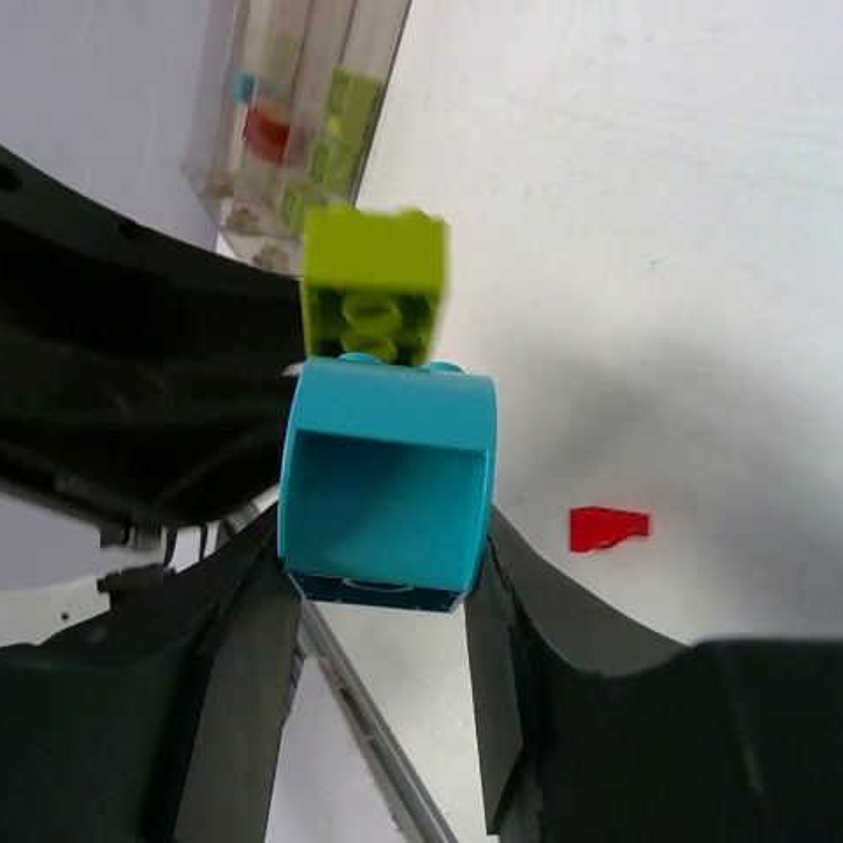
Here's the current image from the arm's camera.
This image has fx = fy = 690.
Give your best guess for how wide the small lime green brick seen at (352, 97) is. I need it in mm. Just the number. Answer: 33
